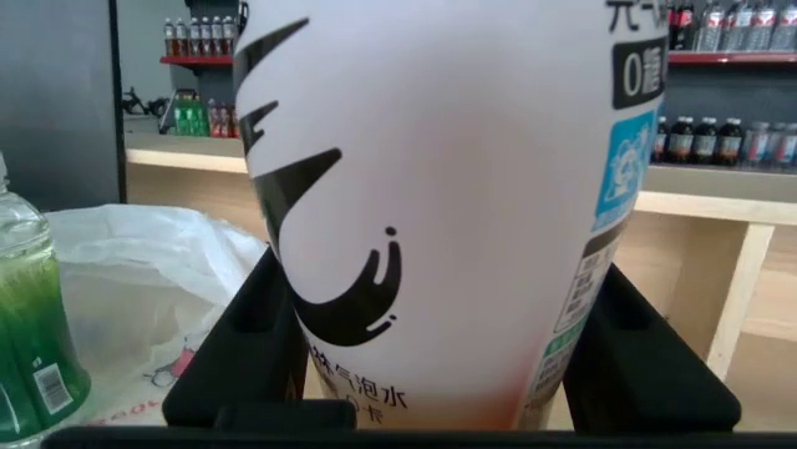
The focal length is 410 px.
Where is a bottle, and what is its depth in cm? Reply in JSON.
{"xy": [450, 213], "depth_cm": 5.5}
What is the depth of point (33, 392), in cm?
27.5
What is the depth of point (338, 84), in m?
0.051
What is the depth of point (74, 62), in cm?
49.2
